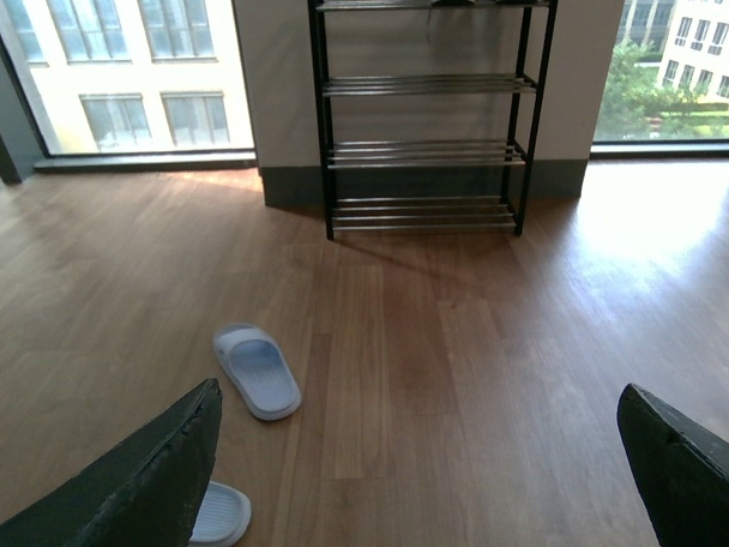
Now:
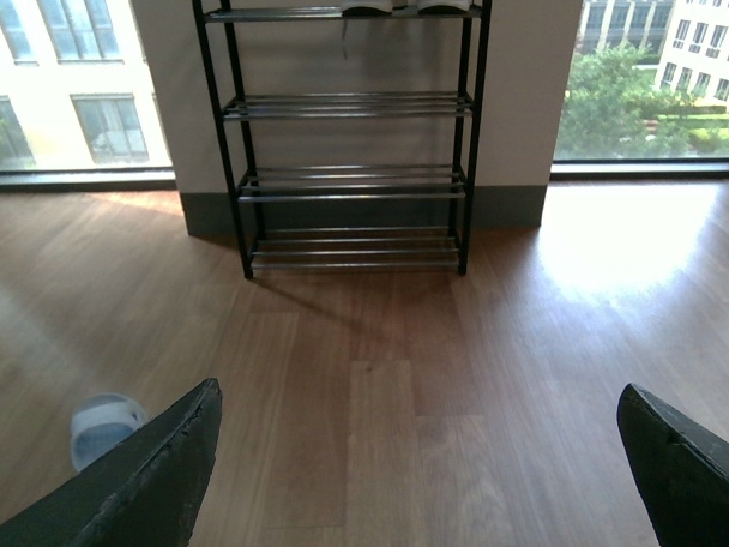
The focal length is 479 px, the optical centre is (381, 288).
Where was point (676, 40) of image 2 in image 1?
[678, 37]
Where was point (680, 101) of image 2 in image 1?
[683, 98]
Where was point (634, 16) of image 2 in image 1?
[636, 14]
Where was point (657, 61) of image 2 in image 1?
[659, 59]
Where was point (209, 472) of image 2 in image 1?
on the gripper
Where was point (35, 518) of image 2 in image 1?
on the gripper
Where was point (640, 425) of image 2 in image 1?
on the gripper
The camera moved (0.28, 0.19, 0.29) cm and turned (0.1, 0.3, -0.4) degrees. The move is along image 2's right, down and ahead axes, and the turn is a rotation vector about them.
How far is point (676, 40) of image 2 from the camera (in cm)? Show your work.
In image 1: (678, 37)
Lens distortion: small
With the camera's turn undone = (678, 37) rotated by (-0.1, -0.3, 0.4) degrees = (676, 41)
Disparity in y = 41 - 40 = 1 px, too small to triangulate
Depth by eye: about 144.3 cm
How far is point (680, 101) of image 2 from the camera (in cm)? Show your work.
In image 1: (683, 98)
Lens distortion: small
With the camera's turn undone = (683, 98) rotated by (-0.1, -0.3, 0.4) degrees = (681, 102)
Disparity in x = 681 - 680 = 1 px, too small to triangulate
Depth by eye: about 153.2 cm
